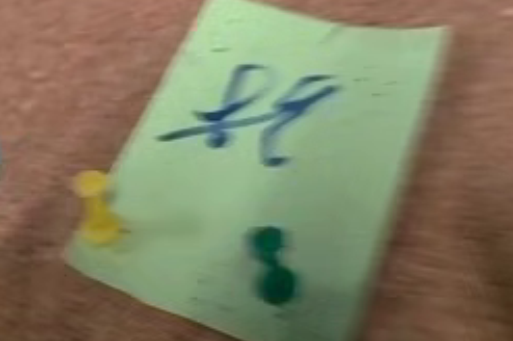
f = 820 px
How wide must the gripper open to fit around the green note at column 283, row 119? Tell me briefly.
I'd estimate 0.051 meters.

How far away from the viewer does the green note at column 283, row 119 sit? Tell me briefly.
That's 0.159 meters.

